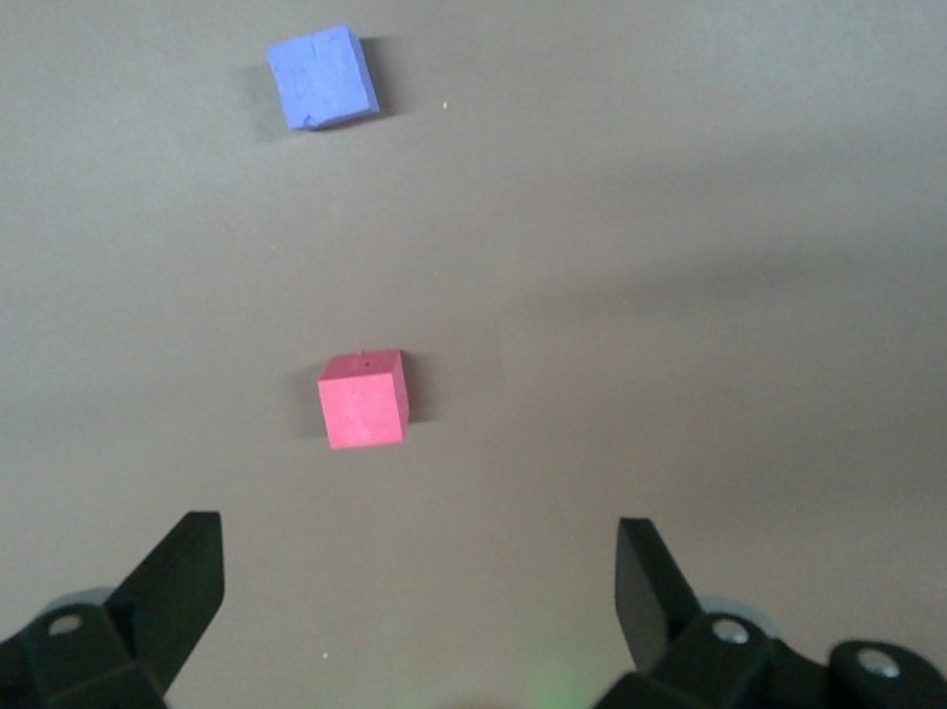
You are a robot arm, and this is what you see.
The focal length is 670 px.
Lateral shift needed to align the end effector with the purple-blue cube at (323, 78)?
A: left: 89 mm
B: right: 89 mm
Answer:
A
Along the viewing direction, how far away is the red-pink cube at (363, 401)?
A: 261 mm
B: 129 mm
C: 1077 mm
D: 530 mm
Answer:
D
Does the ray from the fingers go within 40 mm of the red-pink cube at (363, 401)?
A: No
B: Yes
Answer:
A
Please tell me the depth of the purple-blue cube at (323, 78) as seen from the camera.
A: 681 mm
B: 473 mm
Answer:
B
